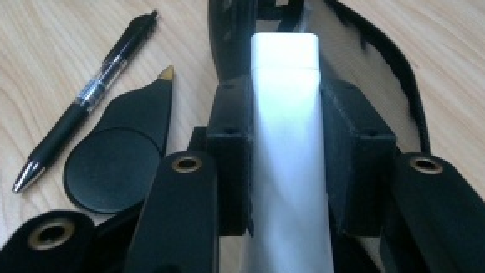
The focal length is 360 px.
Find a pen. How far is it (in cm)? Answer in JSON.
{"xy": [45, 153], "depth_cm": 19.0}
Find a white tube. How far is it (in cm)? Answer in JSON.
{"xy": [286, 257], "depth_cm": 8.4}
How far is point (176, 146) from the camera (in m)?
0.215
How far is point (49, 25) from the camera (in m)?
0.251
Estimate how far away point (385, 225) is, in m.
0.074
